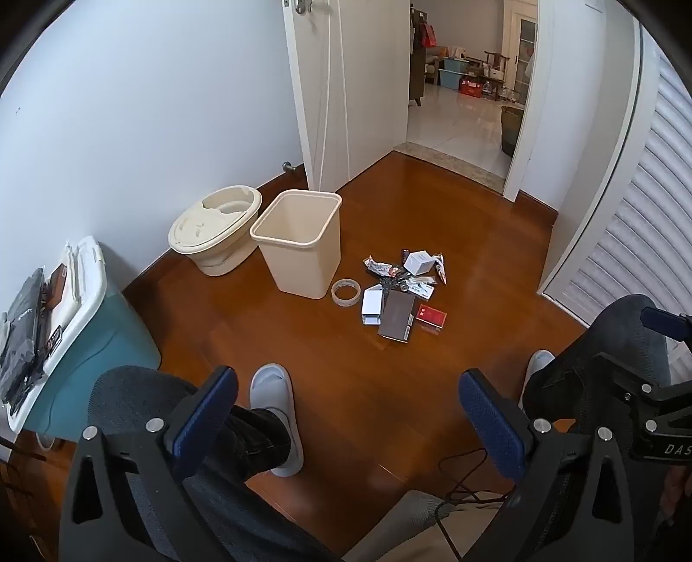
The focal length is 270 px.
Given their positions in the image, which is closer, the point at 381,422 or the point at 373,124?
the point at 381,422

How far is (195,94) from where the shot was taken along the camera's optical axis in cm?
63.4

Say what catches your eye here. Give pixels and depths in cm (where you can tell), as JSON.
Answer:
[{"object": "tape roll", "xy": [345, 293], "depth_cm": 84.8}, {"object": "empty beige bin", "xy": [299, 242]}, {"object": "brown box", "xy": [397, 315], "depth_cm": 73.0}, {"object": "white louvred door", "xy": [640, 225]}, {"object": "beige lidded pail", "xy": [215, 229], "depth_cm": 78.2}, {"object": "white box", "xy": [421, 263], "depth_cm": 81.6}]

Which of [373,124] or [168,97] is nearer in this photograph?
[168,97]

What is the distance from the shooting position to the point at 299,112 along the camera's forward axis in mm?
786

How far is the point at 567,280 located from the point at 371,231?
775 mm

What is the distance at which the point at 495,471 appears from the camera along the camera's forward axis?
48.6 cm

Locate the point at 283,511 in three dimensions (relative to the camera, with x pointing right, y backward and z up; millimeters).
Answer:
(-148, -468, -525)

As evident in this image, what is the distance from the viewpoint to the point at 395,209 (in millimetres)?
1109

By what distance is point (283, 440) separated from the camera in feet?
1.539

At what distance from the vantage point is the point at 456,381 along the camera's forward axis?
652mm

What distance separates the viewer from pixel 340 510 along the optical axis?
1.540 ft

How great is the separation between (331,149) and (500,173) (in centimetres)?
111.2

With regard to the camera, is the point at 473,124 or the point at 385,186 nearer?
the point at 385,186

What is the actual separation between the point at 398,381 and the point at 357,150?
42.49 inches

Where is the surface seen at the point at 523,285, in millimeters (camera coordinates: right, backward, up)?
(667, -833, 29)

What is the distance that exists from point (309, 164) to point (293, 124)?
32.5 centimetres

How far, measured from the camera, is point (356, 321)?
2.570ft
